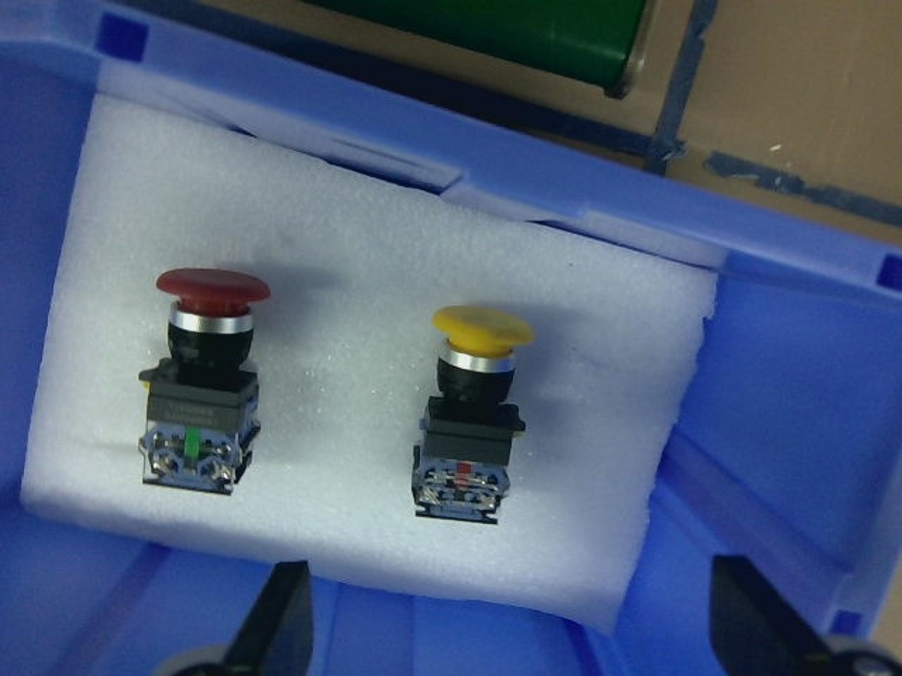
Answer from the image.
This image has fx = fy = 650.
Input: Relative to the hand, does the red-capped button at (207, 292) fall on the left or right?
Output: Pretty sure it's left.
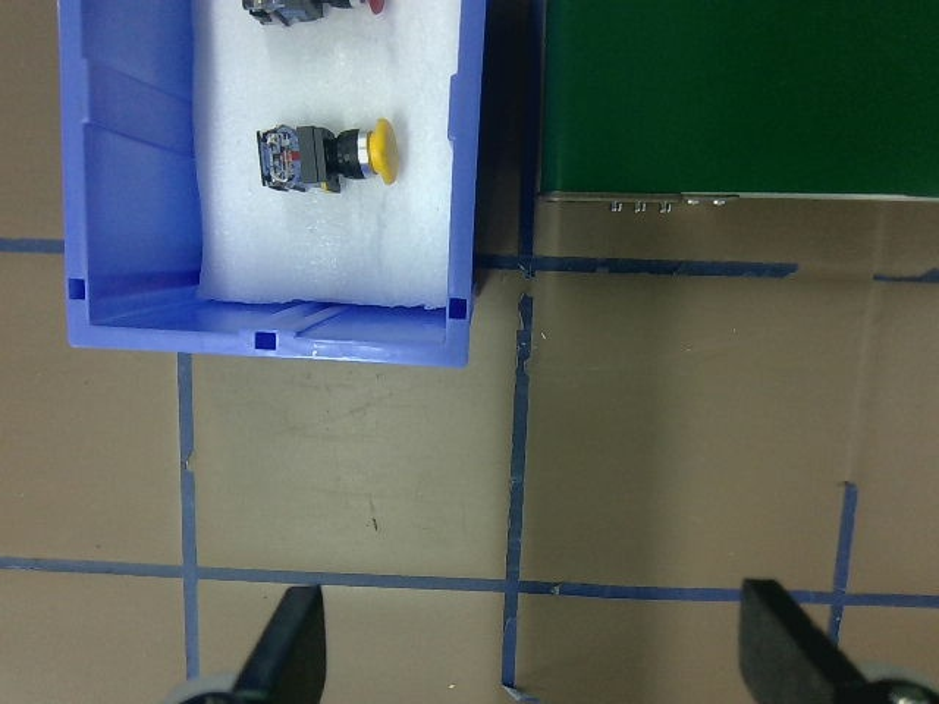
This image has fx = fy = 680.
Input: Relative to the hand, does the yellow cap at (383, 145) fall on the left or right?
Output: Pretty sure it's left.
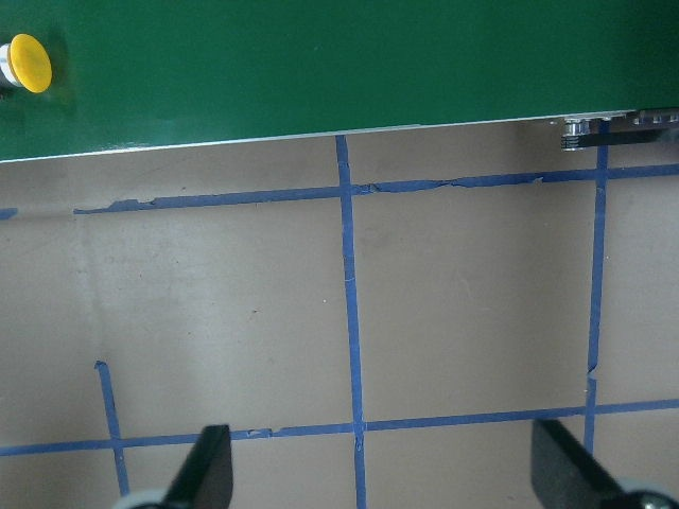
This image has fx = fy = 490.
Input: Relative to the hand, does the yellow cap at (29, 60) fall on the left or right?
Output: Pretty sure it's left.
